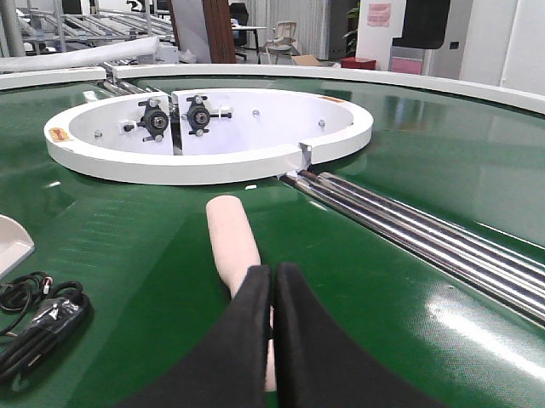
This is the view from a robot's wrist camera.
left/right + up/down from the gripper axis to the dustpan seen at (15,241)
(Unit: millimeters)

It's 274 mm left and 145 mm down.

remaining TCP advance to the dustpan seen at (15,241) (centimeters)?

Roughly 30.9 cm.

